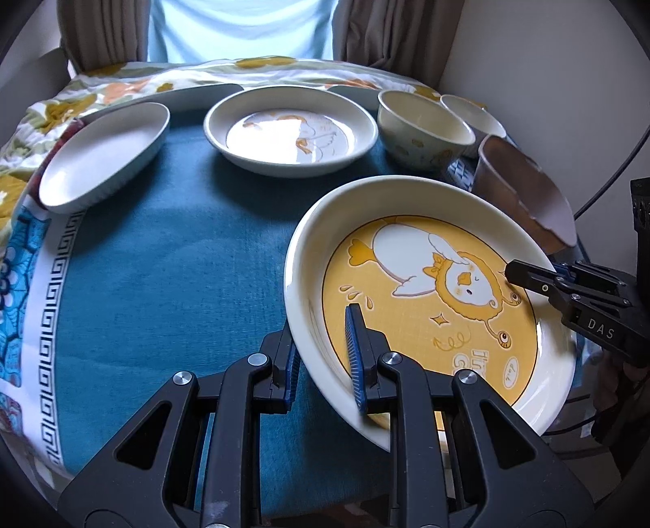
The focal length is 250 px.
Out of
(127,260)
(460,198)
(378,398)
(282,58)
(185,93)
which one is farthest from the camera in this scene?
(282,58)

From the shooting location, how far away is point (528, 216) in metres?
0.163

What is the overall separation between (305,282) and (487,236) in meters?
0.162

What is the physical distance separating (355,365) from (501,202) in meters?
0.198

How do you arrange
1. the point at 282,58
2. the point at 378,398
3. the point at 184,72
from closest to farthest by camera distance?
1. the point at 378,398
2. the point at 184,72
3. the point at 282,58

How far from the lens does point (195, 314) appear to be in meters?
0.137

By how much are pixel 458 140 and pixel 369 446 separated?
0.301 m

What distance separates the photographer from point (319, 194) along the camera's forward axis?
0.210 m

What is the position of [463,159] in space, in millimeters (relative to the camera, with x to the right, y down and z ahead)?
(195, -127, 301)

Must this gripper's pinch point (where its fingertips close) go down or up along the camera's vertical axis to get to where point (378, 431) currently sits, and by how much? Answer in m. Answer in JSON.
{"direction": "down", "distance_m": 0.028}

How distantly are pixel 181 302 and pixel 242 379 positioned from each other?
98 mm

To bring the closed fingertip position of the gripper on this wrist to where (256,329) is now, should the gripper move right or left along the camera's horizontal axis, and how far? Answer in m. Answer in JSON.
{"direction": "left", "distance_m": 0.041}

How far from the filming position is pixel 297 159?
0.224 metres

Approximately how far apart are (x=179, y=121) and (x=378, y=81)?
0.912 metres

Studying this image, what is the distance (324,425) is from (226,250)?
129mm

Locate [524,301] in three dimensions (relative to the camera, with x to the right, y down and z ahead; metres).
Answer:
(0.158, 0.042, 0.149)

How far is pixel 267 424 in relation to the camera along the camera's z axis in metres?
0.108

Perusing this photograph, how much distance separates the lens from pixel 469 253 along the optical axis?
0.175 m

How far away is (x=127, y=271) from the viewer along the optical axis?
140 mm

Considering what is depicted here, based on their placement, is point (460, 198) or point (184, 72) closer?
point (460, 198)

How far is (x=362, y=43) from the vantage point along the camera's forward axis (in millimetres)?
1015

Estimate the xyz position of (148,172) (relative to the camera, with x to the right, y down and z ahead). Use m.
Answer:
(-0.177, -0.076, 0.195)

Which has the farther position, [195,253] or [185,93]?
[185,93]

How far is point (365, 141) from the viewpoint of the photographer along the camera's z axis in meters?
0.232

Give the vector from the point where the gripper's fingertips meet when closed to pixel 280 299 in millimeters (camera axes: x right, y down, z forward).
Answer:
(-28, -3, 23)

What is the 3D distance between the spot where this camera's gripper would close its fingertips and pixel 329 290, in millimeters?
14

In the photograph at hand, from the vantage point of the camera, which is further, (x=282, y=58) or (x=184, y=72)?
(x=282, y=58)
